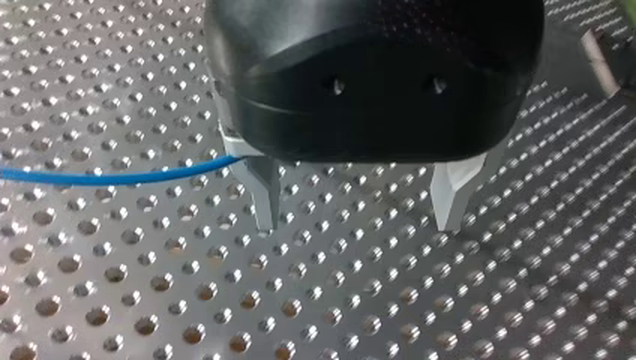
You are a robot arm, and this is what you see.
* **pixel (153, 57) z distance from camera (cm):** 30
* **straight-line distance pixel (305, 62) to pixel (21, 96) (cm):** 24
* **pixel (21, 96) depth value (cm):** 25
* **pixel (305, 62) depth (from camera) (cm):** 7
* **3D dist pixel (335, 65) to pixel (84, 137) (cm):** 21
